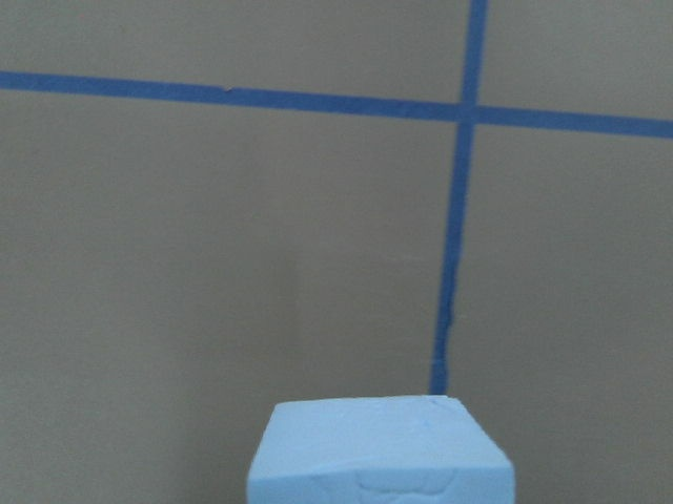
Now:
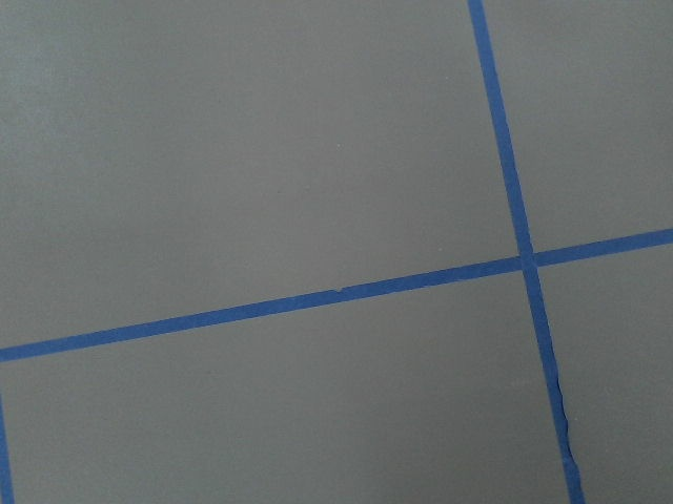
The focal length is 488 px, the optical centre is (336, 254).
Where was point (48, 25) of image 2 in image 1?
out of view
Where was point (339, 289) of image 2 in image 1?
[226, 87]
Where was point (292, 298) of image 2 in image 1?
[164, 84]
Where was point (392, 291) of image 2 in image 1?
[294, 107]
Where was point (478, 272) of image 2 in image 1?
[405, 111]
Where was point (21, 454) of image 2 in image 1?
out of view
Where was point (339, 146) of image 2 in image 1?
out of view
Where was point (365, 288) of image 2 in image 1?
[260, 95]
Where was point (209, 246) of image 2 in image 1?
out of view
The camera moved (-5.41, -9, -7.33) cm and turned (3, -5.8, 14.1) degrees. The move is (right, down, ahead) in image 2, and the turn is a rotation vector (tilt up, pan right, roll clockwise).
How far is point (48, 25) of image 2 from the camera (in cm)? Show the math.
In image 1: out of view, so can't triangulate
Depth ≈ 38.5 cm
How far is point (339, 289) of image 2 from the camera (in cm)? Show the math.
In image 1: (226, 87)
Lens distortion: small
With the camera's turn undone = (226, 87) rotated by (-3, 5.8, -14.1) degrees = (245, 143)
Shift in y = 143 − 289 = -146 px
Pixels from centre = 143 − 254 = -111 px
Depth = (focal length × move down − pixels from centre × move ahead) ÷ shift = (488 × (-9) − (-111) × (-7.33)) ÷ (-146) = (-4392 − 813.63) ÷ (-146) = -5205.63 ÷ (-146) = 35.7 cm
